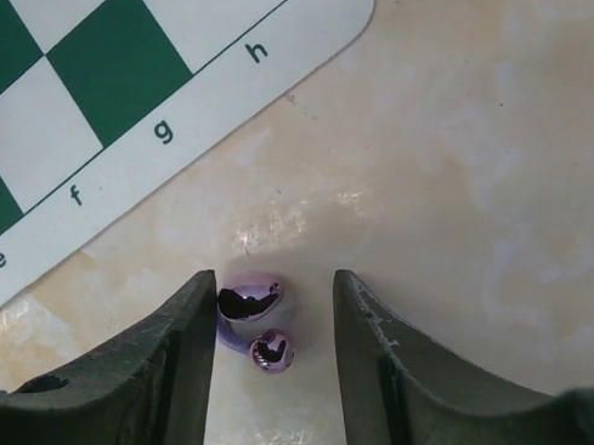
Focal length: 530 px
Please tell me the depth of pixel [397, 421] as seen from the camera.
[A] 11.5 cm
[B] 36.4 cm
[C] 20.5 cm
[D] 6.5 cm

D

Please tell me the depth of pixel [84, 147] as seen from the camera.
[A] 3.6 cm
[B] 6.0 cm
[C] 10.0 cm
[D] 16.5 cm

D

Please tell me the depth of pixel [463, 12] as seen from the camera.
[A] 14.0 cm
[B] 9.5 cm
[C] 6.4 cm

A

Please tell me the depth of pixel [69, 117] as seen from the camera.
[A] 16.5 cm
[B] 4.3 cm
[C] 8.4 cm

A

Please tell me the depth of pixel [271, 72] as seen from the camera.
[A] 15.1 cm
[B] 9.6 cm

A

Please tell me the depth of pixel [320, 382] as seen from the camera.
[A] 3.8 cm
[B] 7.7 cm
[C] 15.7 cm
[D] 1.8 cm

C

